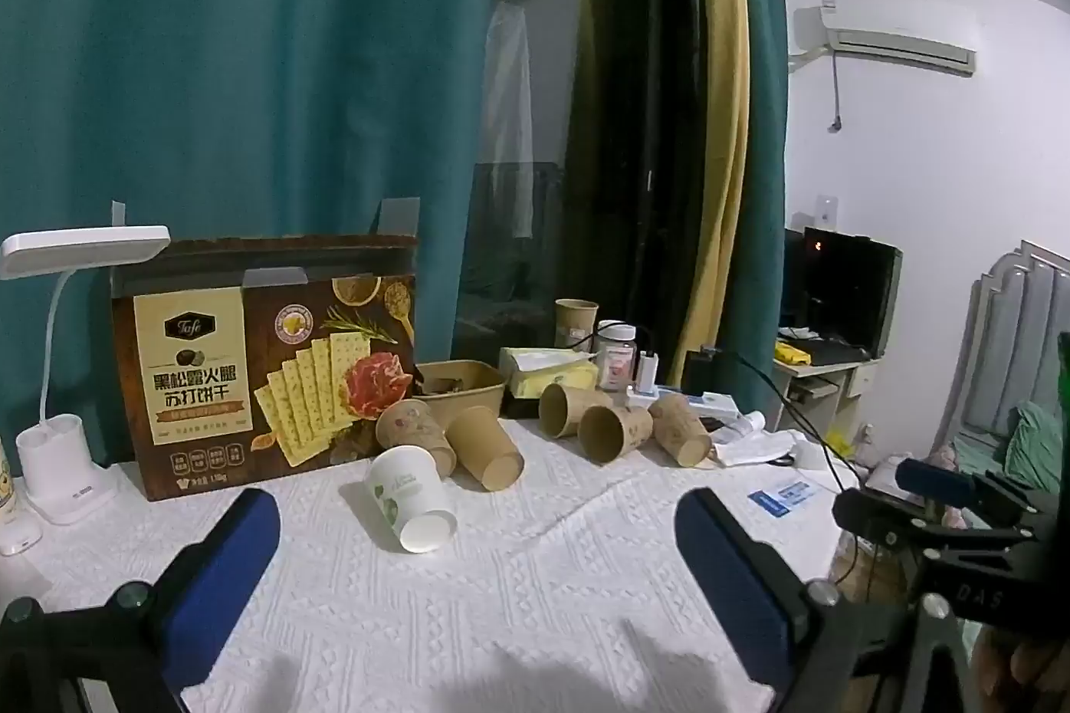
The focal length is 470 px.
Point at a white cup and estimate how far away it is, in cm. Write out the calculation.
Pixel: (405, 484)
Edge pixels: (383, 513), (442, 484)
Apparent size = sqrt((442 - 383)**2 + (513 - 484)**2) = 66 px
Physical size ~ 5.9 cm
Depth = focal length * physical size / apparent size = 470 * 5.9 / 66 = 42.0 cm
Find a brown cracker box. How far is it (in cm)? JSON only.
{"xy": [260, 356], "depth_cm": 44.6}
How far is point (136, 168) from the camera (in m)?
0.401
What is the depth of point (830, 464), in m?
0.528
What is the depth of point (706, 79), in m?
1.047
